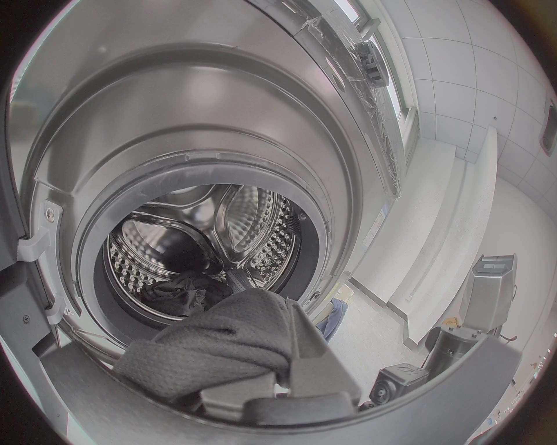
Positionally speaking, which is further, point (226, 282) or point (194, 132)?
point (226, 282)

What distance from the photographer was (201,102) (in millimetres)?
74

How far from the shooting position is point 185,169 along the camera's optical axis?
84mm

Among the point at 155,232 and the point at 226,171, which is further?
the point at 155,232

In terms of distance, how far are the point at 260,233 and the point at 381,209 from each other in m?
0.37

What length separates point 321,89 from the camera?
0.322 feet

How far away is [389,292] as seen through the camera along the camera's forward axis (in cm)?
168.7

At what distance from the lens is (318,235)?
0.628ft

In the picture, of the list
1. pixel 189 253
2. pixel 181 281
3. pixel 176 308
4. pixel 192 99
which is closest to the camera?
pixel 192 99

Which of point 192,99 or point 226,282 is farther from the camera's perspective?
point 226,282

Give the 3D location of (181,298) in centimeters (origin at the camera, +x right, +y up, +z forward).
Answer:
(-20.6, -16.3, 26.7)

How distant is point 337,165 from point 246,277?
44.1cm

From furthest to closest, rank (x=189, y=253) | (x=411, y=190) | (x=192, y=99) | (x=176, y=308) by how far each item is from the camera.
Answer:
(x=411, y=190), (x=189, y=253), (x=176, y=308), (x=192, y=99)

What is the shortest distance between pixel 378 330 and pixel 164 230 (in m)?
1.80

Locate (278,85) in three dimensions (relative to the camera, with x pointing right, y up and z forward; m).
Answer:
(0.001, 0.105, 0.090)

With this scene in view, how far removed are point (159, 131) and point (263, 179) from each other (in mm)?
81

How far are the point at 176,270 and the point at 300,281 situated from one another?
41.4 centimetres

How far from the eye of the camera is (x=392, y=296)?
1752 millimetres

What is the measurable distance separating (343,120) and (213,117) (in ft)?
0.39

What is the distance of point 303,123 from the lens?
0.12 meters

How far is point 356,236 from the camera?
0.817 feet

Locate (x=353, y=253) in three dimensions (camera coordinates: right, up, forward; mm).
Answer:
(151, -62, 280)

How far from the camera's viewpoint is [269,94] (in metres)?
0.09
